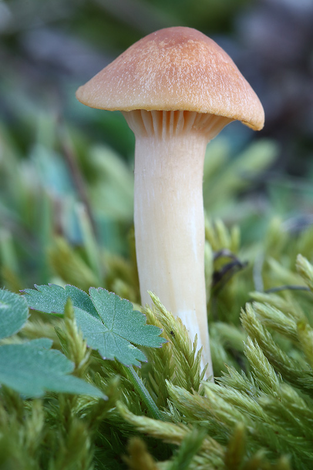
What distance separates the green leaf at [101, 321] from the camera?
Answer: 10.8 cm
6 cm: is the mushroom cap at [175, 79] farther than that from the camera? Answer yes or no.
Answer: yes
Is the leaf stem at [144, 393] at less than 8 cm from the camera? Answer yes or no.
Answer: no
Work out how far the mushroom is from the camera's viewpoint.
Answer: 12.2 cm
